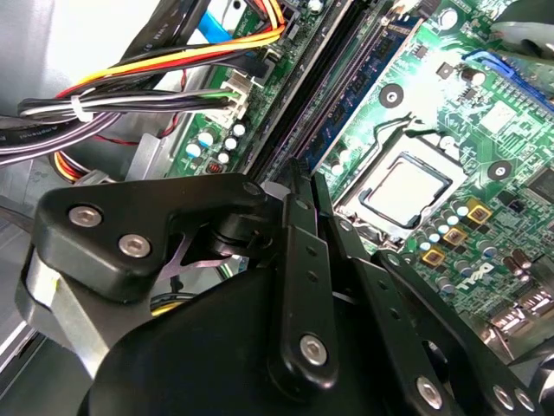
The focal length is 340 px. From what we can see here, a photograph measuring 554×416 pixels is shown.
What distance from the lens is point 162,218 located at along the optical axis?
8.5 centimetres

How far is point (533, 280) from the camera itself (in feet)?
0.71

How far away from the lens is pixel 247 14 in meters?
0.15

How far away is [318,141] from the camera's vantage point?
18.0 cm

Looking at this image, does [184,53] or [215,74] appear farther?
[215,74]

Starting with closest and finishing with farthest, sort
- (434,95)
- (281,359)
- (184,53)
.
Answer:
(281,359), (184,53), (434,95)

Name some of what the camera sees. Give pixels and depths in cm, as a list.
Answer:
- dark blue-green flat memory stick [372,80]: 16.2 cm

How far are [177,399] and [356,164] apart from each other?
0.15 metres

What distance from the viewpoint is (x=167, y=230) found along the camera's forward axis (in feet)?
0.27

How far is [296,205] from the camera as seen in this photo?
0.402 feet

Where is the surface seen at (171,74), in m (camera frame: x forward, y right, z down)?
(0.176, -0.054, -0.068)

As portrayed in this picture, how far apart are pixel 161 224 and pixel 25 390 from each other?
0.19 metres

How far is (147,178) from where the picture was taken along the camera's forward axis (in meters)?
0.21

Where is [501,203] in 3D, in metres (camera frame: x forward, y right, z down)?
(0.194, 0.129, -0.001)

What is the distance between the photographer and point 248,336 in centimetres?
7.0

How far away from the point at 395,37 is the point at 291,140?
6.7 cm

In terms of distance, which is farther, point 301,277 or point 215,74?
point 215,74

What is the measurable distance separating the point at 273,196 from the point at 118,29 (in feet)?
0.42
